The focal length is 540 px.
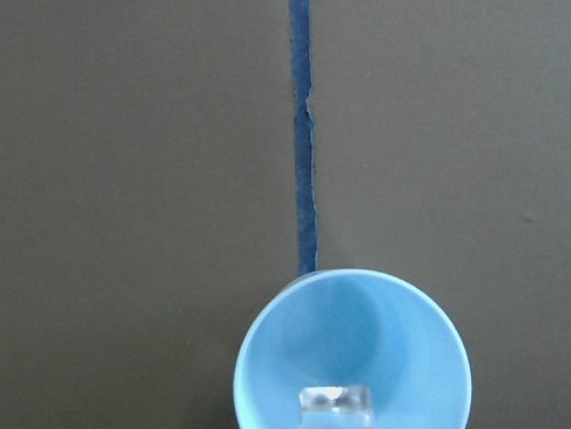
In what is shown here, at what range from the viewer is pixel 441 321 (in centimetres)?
18.1

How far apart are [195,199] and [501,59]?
161 mm

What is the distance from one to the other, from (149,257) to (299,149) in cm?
8.7

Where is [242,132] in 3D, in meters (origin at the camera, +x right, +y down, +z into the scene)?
(-0.020, -0.039, 0.258)

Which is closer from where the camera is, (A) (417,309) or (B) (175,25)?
(A) (417,309)

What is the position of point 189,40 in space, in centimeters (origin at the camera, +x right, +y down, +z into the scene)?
(-4.6, -8.3, 25.6)

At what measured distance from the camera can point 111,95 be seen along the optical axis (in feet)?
0.841

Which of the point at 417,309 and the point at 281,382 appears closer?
the point at 417,309

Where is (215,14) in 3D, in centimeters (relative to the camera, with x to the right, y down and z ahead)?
(-3.3, -9.6, 25.6)

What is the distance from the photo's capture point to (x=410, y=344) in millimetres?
223

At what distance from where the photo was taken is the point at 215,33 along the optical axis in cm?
25.6

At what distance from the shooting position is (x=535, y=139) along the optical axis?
26.0 centimetres

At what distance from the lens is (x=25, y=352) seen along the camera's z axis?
258 mm

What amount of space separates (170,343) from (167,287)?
0.026 m

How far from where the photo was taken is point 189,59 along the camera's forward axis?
0.842ft

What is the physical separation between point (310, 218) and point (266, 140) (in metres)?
0.043

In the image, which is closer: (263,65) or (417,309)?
(417,309)

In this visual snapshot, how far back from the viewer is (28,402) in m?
0.258

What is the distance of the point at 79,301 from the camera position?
0.258 m

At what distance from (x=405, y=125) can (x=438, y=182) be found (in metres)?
0.032

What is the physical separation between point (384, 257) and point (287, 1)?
13.1 centimetres
